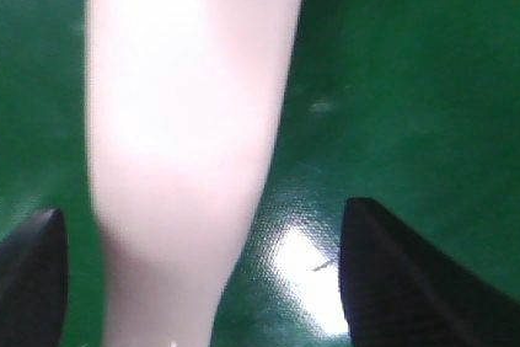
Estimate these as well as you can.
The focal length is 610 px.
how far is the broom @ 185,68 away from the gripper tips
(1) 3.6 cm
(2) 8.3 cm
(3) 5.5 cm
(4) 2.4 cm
(1)
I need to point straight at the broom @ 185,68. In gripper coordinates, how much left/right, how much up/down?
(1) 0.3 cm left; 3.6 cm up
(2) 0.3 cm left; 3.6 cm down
(1)
